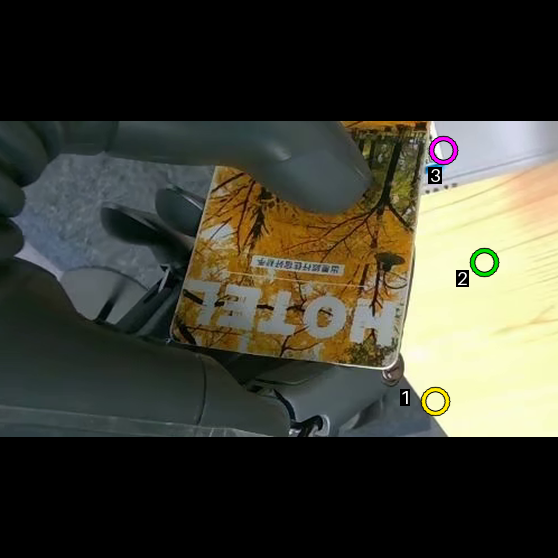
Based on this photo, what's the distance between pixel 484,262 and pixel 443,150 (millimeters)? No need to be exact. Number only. 72
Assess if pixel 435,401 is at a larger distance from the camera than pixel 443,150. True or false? True.
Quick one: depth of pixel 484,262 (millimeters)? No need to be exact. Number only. 229
